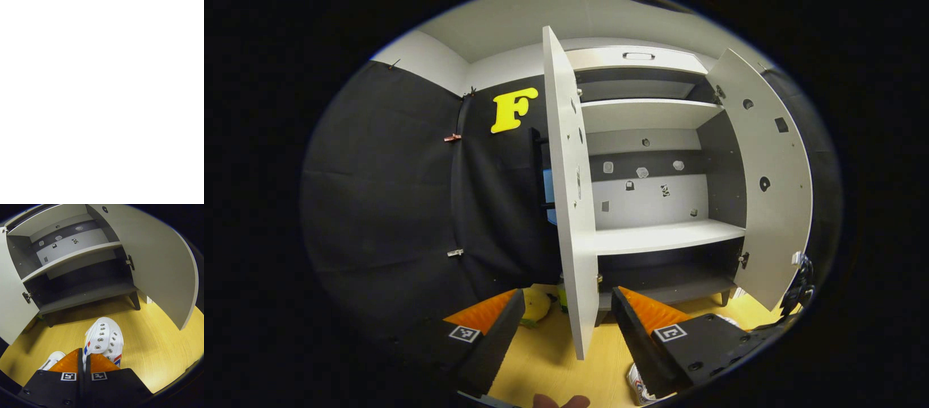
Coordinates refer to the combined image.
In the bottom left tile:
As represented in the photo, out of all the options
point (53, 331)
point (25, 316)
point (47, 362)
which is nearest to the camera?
point (47, 362)

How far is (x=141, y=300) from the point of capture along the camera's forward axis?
1.505 feet

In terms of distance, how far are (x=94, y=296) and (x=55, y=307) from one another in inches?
6.94

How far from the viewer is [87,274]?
544mm

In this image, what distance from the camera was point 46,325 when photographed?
0.439m

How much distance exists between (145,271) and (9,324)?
468 mm

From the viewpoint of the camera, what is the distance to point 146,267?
7.54 inches

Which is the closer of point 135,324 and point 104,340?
point 104,340

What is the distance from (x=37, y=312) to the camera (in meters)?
0.352

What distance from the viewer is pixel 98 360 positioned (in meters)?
0.095

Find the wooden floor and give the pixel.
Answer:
(156,351)

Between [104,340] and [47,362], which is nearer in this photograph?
[104,340]

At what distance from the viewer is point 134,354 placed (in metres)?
0.226

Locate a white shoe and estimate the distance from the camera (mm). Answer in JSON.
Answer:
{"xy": [104, 340], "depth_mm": 130}

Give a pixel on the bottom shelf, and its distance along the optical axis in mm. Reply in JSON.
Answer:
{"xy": [88, 294], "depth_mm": 378}

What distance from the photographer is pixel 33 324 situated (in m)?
0.443

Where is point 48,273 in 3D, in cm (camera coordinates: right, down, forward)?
(-35.6, -26.3, 50.2)

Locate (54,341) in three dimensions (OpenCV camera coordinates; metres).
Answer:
(-0.201, 0.179, 0.326)

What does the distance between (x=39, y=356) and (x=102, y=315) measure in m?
0.360

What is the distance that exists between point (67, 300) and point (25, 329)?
37.3 cm
